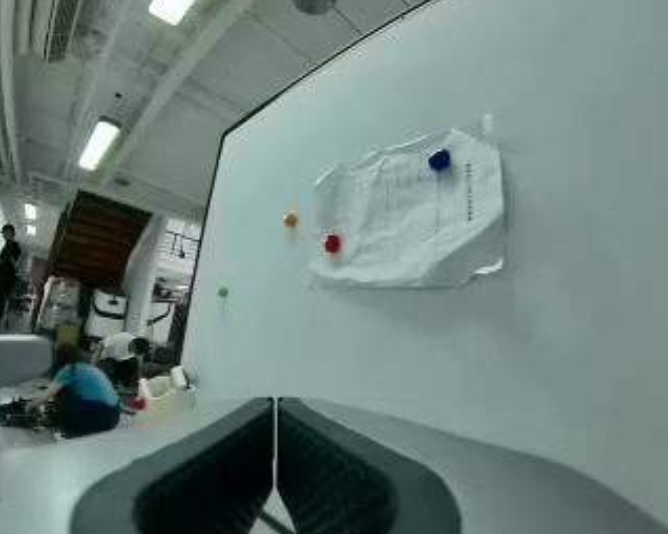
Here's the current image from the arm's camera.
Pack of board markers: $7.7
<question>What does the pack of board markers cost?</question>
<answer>$7.7</answer>
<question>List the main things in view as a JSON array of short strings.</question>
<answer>["whiteboard", "wrinkled sheet", "magnets", "gripper jaws", "people", "ceiling lights", "staircase"]</answer>
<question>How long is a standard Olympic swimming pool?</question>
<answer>50 metres</answer>
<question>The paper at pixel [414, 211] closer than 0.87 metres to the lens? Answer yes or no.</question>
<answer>yes</answer>
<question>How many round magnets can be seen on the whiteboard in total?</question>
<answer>Four</answer>
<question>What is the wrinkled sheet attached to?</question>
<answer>The whiteboard</answer>
